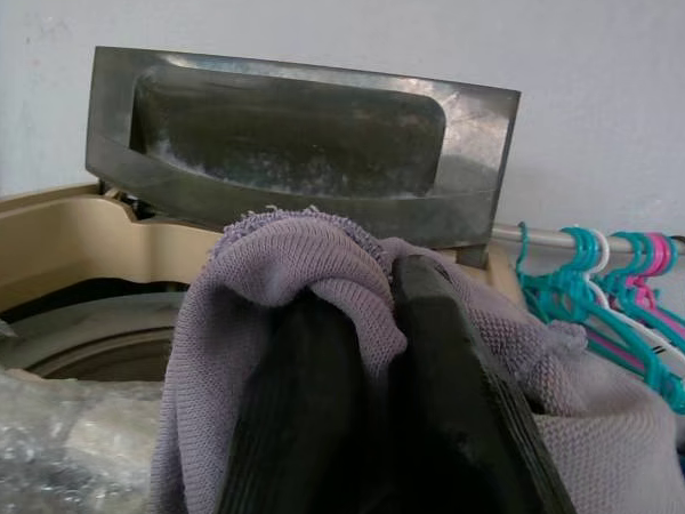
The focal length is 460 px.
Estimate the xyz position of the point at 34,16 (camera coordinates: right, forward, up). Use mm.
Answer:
(-457, 680, 358)

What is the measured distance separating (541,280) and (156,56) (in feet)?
1.548

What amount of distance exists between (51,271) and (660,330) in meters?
0.594

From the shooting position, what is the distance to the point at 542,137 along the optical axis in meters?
0.567

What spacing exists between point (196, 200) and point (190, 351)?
44.4 cm

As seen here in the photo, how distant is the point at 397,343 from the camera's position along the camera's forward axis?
0.215 ft

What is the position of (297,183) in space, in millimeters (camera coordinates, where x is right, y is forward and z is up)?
(-46, 485, 77)

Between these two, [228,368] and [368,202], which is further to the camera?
[368,202]

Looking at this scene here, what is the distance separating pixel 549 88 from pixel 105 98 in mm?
513

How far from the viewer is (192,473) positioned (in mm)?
72

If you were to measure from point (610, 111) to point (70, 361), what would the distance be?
25.98 inches

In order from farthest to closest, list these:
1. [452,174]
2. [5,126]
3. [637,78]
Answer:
[5,126] > [637,78] > [452,174]

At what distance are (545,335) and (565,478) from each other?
0.095 feet

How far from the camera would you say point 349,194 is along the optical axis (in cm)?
47.6

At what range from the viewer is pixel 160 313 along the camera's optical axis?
1.666 feet

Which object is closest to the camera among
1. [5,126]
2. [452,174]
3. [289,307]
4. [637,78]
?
[289,307]

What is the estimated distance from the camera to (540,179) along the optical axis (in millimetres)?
566

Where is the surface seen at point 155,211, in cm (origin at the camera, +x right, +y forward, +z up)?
(-20.7, 51.3, 5.0)

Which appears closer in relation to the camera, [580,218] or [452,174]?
[452,174]

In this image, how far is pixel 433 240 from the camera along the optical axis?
0.446 meters

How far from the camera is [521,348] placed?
0.090m

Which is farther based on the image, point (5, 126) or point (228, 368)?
point (5, 126)

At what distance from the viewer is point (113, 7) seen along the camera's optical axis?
0.647 m
